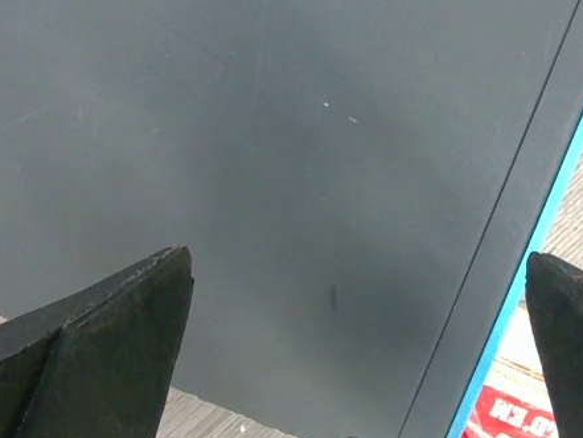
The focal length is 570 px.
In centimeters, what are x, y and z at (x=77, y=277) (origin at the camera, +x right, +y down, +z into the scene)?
(-7.4, 2.0, 21.3)

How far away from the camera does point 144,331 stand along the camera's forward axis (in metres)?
0.125

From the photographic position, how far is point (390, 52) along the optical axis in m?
0.189

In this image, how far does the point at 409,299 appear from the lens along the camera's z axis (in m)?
0.194

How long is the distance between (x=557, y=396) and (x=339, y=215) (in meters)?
0.095

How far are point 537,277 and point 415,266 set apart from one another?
0.199 ft

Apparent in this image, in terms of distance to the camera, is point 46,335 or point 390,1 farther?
point 390,1

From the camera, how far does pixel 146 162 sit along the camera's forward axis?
0.673ft

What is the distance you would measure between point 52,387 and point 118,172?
126 millimetres

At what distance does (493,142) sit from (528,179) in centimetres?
1.7

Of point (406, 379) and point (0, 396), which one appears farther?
point (406, 379)

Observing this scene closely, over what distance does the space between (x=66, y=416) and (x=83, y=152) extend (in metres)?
0.131

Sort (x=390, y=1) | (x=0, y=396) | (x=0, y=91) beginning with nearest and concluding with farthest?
(x=0, y=396), (x=390, y=1), (x=0, y=91)

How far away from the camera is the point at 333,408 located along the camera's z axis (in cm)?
20.2

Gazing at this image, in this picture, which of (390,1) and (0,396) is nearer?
(0,396)

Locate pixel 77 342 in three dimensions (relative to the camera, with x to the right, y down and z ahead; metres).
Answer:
(-0.034, 0.020, 0.097)

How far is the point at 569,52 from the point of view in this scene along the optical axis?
0.179 metres

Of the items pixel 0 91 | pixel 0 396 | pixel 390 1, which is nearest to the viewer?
pixel 0 396

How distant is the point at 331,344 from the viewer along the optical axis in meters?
0.200

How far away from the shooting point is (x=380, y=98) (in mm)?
191

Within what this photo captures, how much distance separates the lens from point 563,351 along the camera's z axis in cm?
11.6

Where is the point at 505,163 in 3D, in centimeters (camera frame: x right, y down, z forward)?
(7.3, -1.9, 18.5)

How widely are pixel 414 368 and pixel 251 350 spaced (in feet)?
0.187
